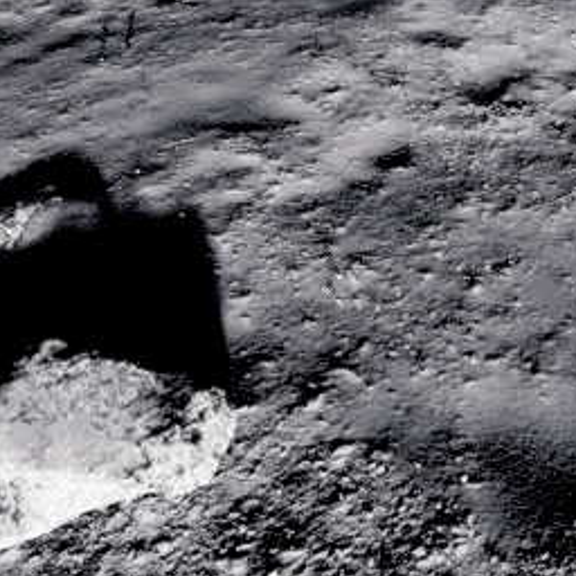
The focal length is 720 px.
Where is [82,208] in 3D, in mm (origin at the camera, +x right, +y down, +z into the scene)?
(-1435, -629, 5646)

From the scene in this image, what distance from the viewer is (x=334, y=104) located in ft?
21.2

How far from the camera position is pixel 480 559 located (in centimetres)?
366

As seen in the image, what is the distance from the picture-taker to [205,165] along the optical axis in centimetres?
600

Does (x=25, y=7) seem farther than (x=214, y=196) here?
Yes

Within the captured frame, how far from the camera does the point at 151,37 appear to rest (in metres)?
7.86

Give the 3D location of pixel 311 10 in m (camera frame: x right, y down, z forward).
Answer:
(0.23, -3.12, 7.83)

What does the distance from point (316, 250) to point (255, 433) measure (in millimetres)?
1436

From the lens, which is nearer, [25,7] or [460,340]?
[460,340]

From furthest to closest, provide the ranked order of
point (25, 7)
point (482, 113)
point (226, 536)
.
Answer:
point (25, 7) > point (482, 113) > point (226, 536)

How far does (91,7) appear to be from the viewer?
8572 mm

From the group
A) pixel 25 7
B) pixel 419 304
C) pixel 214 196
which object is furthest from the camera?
pixel 25 7

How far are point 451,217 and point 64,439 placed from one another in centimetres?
287

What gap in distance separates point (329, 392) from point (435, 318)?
32.8 inches

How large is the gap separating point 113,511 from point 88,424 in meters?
0.48

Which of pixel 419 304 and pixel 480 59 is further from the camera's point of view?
pixel 480 59

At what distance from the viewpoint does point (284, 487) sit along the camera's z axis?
4105 mm

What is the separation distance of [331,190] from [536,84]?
98.5 inches

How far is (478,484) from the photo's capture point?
3.89 meters

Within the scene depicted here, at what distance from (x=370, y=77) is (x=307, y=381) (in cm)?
341

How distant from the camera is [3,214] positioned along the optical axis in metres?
5.76

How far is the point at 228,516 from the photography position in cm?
409

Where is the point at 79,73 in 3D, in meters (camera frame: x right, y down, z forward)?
(-2.03, -2.17, 7.47)
